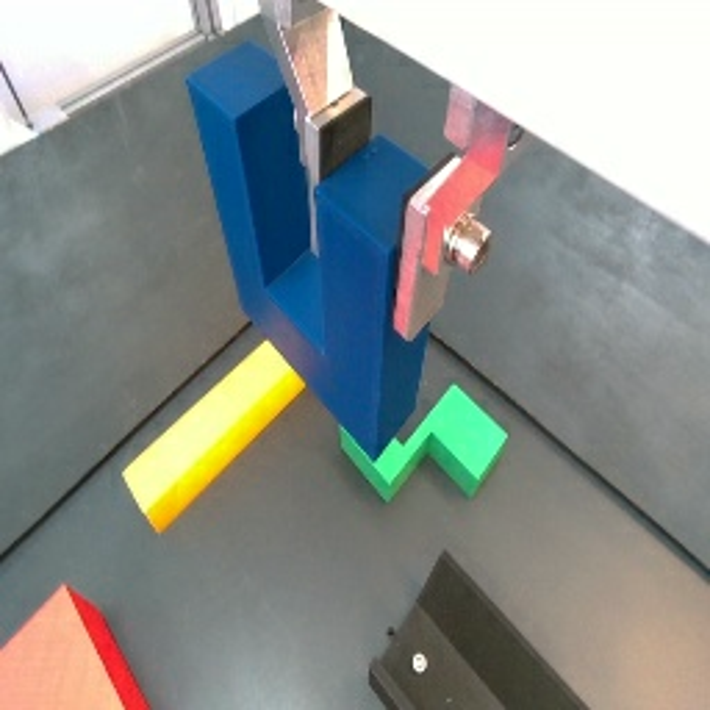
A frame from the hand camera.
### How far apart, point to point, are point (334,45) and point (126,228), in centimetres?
34.7 centimetres

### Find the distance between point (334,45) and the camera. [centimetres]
13.0 centimetres

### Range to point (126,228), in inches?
16.1 inches

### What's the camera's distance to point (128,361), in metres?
0.412 metres

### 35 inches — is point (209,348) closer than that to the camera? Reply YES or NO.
YES

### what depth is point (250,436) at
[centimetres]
41.1 centimetres

